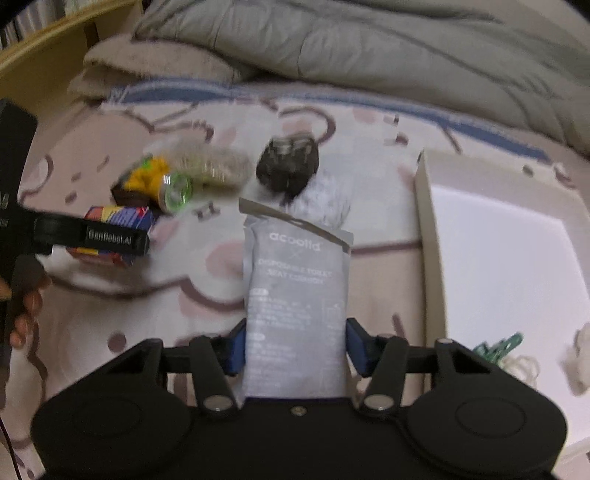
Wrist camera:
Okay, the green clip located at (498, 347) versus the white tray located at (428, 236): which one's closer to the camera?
Closer: the green clip
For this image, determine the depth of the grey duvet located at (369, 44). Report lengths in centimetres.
44.1 cm or so.
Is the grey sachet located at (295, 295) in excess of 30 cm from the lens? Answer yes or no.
no
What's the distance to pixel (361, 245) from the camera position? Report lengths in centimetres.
Pixel (361, 245) sits about 25.4 cm away.
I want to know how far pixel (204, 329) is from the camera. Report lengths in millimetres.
That's 202 mm.
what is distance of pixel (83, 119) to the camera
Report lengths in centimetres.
Estimated at 46.3 cm.
